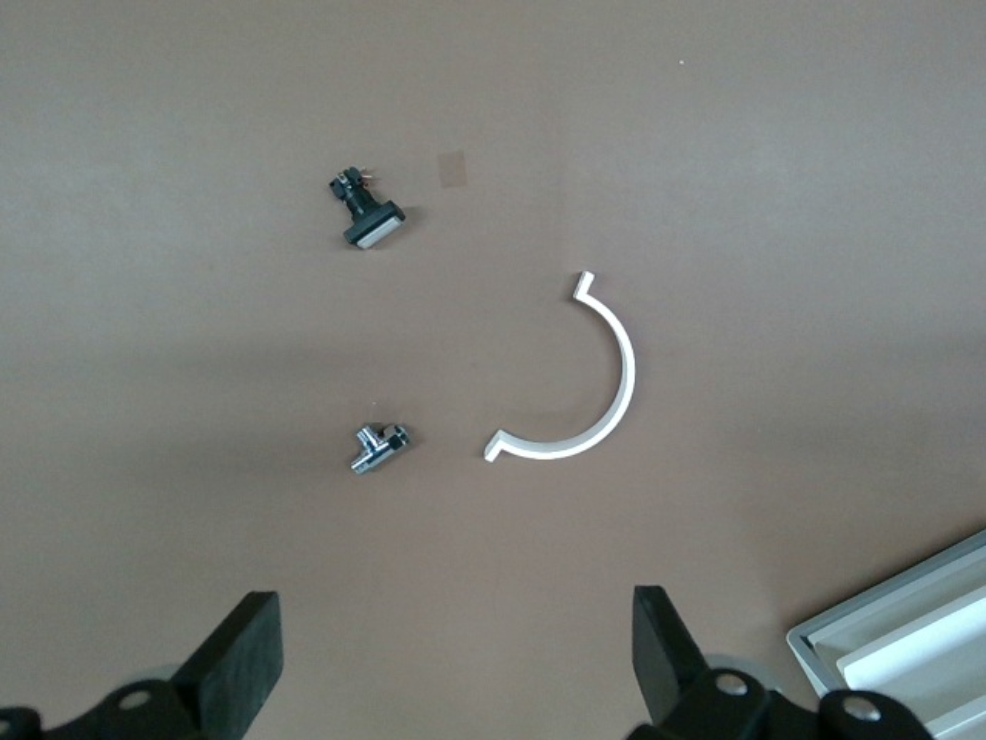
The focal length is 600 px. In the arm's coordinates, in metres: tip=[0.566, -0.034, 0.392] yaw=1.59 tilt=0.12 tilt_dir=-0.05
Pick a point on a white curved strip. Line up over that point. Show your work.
White curved strip: at (504, 443)
Going straight down, the gripper lands at: (489, 354)
Gap right in the image ≈ 0.012 m
Gap up in the image ≈ -0.081 m
Image right, in the arm's axes = (cos(yaw), sin(yaw)) = (cos(1.59), sin(1.59)) = (-0.019, 1.000)
Image up, in the arm's axes = (-sin(yaw), cos(yaw)) = (-1.000, -0.019)
Move = gap right * image right + gap up * image up = 0.012 * (-0.019, 1.000) + (-0.081) * (-1.000, -0.019) = (0.081, 0.014) m
New position = tip + move = (0.566, -0.034) + (0.081, 0.014) = (0.647, -0.020) m
Length of the move = sqrt(0.081^2 + 0.014^2) = 0.082 m
Lined up before moving (within 0.02 m)? 0.082 >= 0.02, so no
